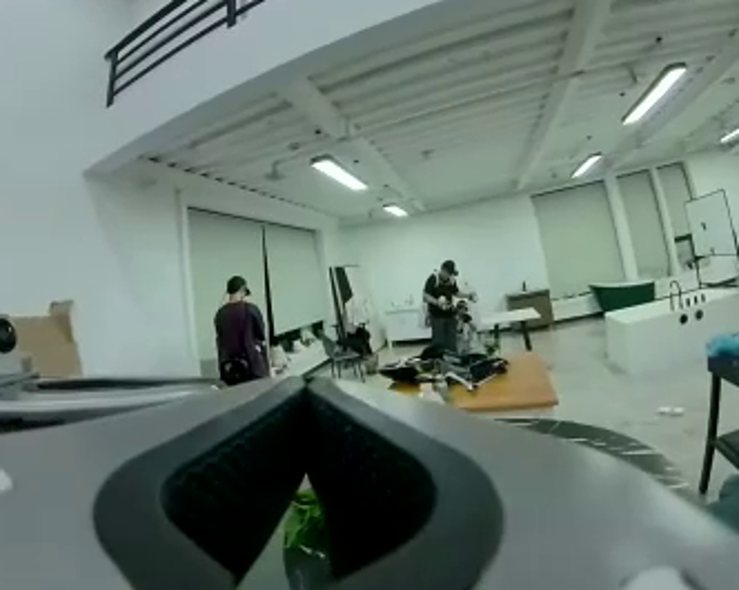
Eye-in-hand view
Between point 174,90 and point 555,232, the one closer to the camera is point 174,90.
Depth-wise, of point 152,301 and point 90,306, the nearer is point 90,306.
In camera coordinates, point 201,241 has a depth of 12.7 ft.
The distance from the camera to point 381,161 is 12.9 ft.
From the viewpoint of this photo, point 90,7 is 6.0 ft away.
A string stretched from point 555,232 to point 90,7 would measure 25.3 ft.
